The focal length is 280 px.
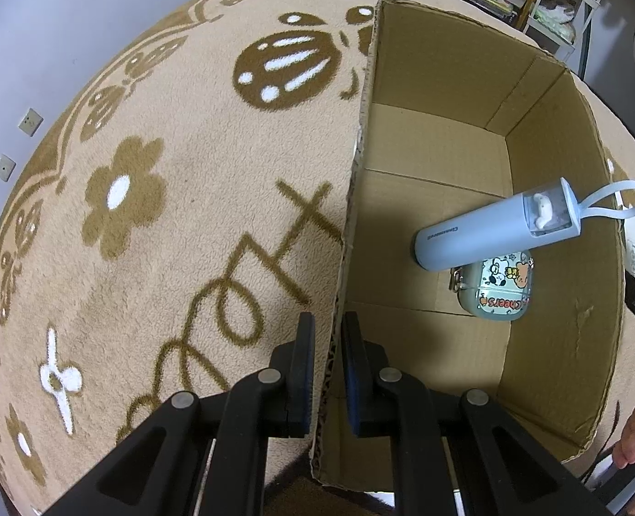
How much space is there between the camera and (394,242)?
0.623ft

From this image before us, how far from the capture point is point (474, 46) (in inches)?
4.81

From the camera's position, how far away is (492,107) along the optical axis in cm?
17.1

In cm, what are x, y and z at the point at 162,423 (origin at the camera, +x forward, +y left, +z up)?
(5.7, 4.1, -4.4)

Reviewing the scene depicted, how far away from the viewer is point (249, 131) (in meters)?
0.213

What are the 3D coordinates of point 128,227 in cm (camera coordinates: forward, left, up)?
(20.3, 16.3, 2.5)

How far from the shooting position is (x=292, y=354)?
94 mm

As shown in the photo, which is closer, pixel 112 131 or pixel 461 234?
pixel 461 234

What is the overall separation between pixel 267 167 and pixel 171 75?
7.53 inches

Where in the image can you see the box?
(559, 362)

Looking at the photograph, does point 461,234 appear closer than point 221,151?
Yes

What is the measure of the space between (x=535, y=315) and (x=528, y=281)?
25 mm

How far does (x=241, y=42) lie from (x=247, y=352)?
0.312 metres

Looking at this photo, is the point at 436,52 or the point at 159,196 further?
the point at 159,196

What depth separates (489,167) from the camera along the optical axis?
19.5cm

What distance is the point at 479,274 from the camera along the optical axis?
15.9 cm

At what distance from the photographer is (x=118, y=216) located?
20.6 centimetres

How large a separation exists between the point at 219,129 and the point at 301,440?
25.6 cm
